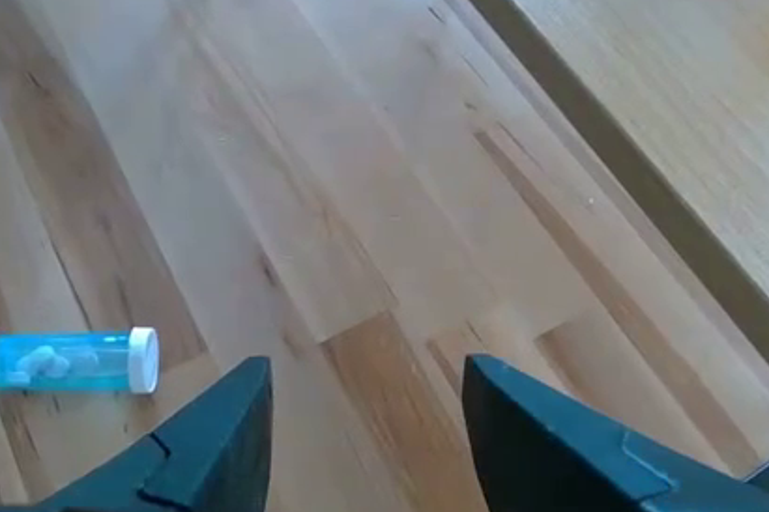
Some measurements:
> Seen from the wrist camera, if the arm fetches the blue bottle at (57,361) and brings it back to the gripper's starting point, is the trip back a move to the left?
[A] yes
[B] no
[B]
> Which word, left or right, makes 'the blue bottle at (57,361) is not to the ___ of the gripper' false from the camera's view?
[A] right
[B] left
[B]
